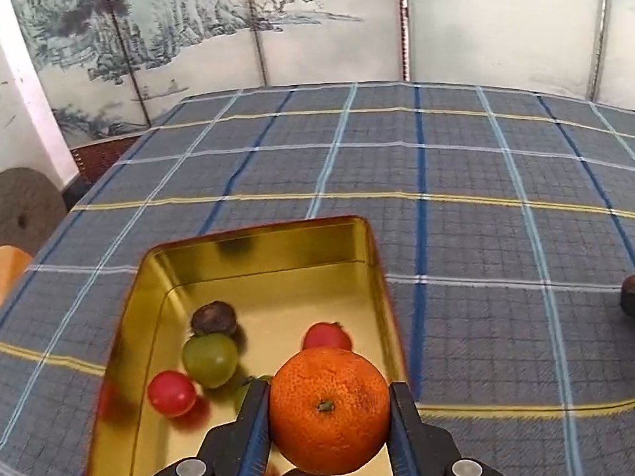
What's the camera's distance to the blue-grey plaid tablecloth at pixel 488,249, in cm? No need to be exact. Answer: The blue-grey plaid tablecloth at pixel 488,249 is at a depth of 32 cm.
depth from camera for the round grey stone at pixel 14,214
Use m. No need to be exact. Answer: Relative to the camera, the round grey stone at pixel 14,214 sits at a depth of 1.19 m.
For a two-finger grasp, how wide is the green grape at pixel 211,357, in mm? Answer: Width-wise, the green grape at pixel 211,357 comes in at 37 mm.
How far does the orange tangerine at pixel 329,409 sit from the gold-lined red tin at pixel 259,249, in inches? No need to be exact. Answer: In the real scene, the gold-lined red tin at pixel 259,249 and the orange tangerine at pixel 329,409 are separated by 9 in, point to point.
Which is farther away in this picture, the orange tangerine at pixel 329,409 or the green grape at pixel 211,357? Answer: Between the orange tangerine at pixel 329,409 and the green grape at pixel 211,357, the object deeper in the scene is the green grape.
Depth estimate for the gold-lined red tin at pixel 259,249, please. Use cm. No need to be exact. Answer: In this image, the depth of the gold-lined red tin at pixel 259,249 is roughly 30 cm.
